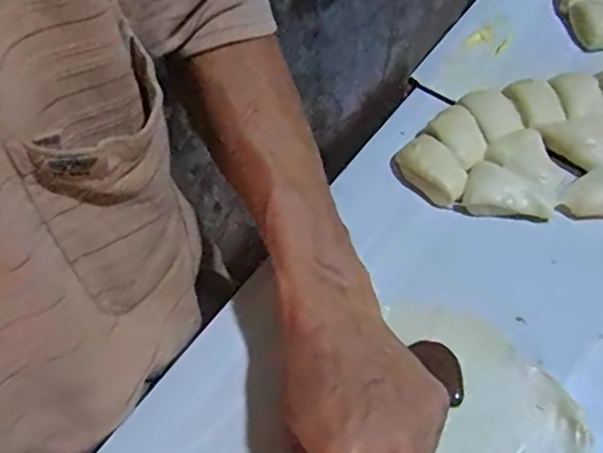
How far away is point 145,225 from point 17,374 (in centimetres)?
8.8

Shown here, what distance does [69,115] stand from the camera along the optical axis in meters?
0.265

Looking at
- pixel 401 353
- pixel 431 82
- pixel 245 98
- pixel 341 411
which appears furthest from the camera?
pixel 431 82

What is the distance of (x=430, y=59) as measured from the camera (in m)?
0.450

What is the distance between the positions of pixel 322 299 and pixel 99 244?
0.113 m

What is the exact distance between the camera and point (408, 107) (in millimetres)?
426

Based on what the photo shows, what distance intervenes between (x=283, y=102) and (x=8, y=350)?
0.183 meters

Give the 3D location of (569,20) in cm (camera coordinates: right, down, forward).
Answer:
(22.5, -17.1, 44.7)

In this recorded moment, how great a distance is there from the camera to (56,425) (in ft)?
1.042

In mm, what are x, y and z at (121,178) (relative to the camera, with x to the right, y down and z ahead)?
(-81, -23, 275)

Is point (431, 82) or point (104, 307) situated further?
point (431, 82)

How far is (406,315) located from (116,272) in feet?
0.556

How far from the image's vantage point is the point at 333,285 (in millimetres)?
301

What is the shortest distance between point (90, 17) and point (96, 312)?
0.147 m

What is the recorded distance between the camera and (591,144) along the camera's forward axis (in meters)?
0.376

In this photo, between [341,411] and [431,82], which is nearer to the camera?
[341,411]

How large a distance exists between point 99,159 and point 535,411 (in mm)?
261

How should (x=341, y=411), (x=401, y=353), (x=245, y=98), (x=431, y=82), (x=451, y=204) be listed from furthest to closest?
(x=431, y=82) → (x=451, y=204) → (x=245, y=98) → (x=401, y=353) → (x=341, y=411)

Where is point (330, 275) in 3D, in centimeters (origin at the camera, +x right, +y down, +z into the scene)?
(1.7, 2.5, 30.2)

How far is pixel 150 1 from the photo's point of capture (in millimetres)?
306

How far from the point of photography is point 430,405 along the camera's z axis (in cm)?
27.1

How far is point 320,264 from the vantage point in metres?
0.304
